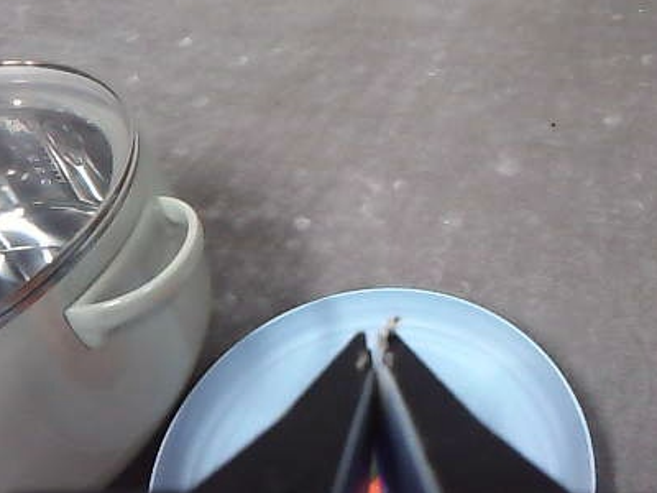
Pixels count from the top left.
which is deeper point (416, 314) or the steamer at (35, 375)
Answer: point (416, 314)
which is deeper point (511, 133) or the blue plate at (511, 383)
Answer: point (511, 133)
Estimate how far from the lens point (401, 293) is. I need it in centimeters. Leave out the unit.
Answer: 40.7
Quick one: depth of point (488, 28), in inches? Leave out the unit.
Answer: 25.0
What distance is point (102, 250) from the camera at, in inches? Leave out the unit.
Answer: 12.6
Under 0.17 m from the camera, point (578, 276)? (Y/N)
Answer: N.
